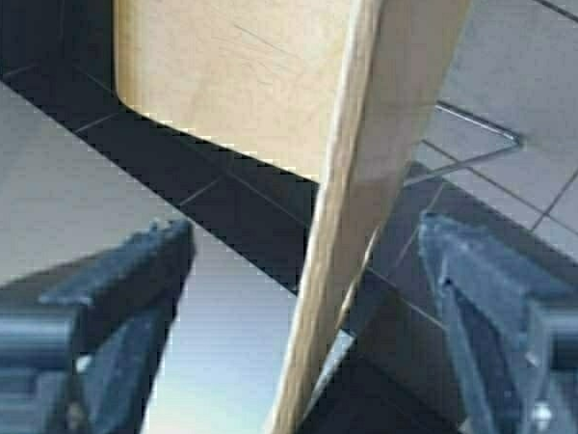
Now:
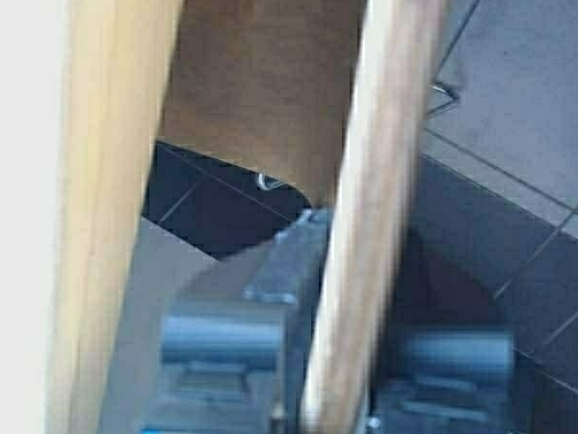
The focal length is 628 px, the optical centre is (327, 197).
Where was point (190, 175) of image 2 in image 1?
[247, 188]
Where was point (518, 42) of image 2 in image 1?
[533, 60]
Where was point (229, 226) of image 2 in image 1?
[279, 233]
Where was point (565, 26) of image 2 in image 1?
[574, 43]
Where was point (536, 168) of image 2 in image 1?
[556, 179]
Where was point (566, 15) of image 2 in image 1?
[574, 34]
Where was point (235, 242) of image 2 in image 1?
[283, 247]
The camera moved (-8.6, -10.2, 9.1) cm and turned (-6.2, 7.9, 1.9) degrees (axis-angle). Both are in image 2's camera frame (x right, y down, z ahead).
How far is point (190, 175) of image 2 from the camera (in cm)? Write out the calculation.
Match in image 1: (247, 188)
Lens distortion: small
With the camera's turn undone = (247, 188) rotated by (6.2, -7.9, -1.9) degrees = (154, 123)
Disparity in y = 123 - 175 = -52 px
Pixels from centre = 123 - 197 = -74 px
Depth = (focal length * move down - pixels from centre * move ahead) / disparity = (628 * (-10.2) - (-74) * 9.1) / (-52) = (-6405.6 - (-673.4)) / (-52) = -5732.2 / (-52) = 110.2 cm
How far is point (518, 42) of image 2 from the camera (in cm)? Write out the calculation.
Match in image 1: (533, 60)
Lens distortion: small
With the camera's turn undone = (533, 60) rotated by (6.2, -7.9, -1.9) degrees = (440, -13)
Disparity in x = 440 - 518 = -78 px
Pixels from centre = 440 - 327 = 113 px
Depth = (focal length * move right - pixels from centre * move ahead) / disparity = (628 * (-8.6) - 113 * 9.1) / (-78) = (-5400.8 - 1028.3) / (-78) = -6429.1 / (-78) = 82.4 cm
